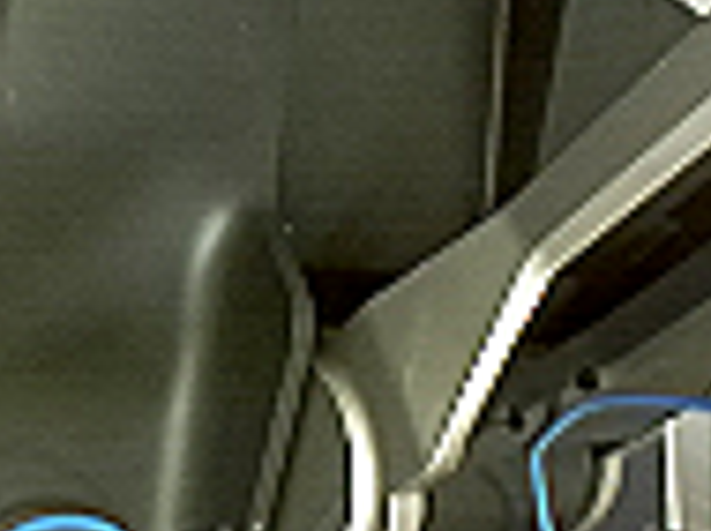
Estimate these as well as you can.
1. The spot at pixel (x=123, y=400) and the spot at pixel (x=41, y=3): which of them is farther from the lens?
spot at pixel (x=123, y=400)
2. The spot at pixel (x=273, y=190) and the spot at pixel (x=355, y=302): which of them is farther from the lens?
spot at pixel (x=355, y=302)
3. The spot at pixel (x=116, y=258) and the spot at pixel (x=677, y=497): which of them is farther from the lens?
spot at pixel (x=677, y=497)
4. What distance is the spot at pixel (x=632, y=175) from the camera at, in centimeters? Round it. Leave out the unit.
20
